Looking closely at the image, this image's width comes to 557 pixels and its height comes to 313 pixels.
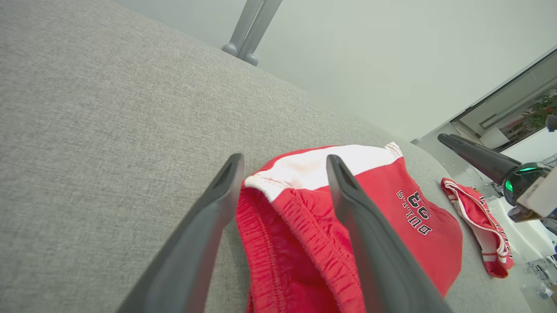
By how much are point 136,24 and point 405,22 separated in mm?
676

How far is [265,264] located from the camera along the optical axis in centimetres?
11.9

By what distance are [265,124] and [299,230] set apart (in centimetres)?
13.8

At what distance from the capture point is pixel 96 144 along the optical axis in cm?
13.0

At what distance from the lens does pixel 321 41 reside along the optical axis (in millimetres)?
612

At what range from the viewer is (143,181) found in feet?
0.436

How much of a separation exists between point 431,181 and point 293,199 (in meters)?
0.416

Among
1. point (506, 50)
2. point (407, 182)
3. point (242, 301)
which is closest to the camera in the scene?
point (242, 301)

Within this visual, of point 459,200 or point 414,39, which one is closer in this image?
point 459,200

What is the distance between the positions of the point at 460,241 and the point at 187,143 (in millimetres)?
378

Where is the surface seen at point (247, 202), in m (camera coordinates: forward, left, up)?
(0.139, 0.021, -0.035)

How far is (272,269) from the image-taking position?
0.389 ft

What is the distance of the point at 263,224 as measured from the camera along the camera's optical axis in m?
0.133

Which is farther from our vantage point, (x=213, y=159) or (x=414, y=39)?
(x=414, y=39)

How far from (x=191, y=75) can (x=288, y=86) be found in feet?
0.545

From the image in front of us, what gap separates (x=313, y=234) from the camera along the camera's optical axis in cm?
11.7

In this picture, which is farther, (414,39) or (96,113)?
(414,39)

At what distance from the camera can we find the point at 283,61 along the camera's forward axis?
0.649 metres

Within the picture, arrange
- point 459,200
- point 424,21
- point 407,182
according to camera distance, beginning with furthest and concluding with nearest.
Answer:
1. point 424,21
2. point 459,200
3. point 407,182

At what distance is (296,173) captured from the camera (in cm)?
16.9

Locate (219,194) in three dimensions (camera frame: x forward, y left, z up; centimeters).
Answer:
(7.7, 2.2, -1.6)

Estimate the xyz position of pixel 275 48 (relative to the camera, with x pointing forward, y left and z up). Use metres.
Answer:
(0.613, 0.012, 0.293)

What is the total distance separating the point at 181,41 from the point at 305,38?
43.8cm
